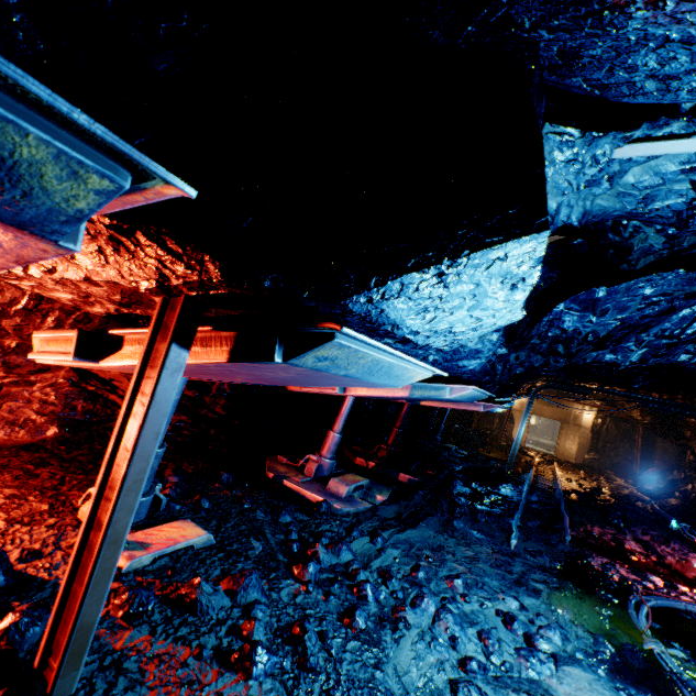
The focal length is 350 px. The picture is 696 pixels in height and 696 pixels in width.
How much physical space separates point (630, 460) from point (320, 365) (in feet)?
81.2

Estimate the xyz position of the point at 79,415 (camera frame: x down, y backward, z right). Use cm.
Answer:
(90, -475, -360)

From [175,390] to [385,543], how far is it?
3.84 m

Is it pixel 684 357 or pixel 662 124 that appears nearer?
pixel 662 124

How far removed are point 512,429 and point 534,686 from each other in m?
23.1

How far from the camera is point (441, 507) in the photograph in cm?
658

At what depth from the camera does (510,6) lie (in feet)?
3.74

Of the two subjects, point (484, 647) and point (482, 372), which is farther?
point (482, 372)

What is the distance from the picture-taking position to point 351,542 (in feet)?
14.1

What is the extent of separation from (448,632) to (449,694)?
0.63 meters

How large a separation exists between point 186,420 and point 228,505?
228 centimetres

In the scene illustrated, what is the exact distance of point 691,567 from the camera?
20.9 feet

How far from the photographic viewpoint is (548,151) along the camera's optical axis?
6.90 feet

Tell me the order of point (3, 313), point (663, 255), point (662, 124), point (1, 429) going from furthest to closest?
point (663, 255) > point (1, 429) > point (3, 313) > point (662, 124)

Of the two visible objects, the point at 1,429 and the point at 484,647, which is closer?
the point at 484,647

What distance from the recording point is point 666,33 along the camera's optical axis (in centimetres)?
102

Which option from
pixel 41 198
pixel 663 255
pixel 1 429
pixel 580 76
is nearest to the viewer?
pixel 41 198

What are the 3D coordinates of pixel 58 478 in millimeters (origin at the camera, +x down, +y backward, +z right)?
(1353, -3648, -2984)

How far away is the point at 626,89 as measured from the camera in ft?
4.44

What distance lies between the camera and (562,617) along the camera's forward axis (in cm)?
394

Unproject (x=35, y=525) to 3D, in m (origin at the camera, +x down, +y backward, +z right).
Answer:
(1.42, -2.83, -2.50)

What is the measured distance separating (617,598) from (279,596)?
16.2 ft

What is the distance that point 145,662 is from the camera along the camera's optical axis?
1.98m
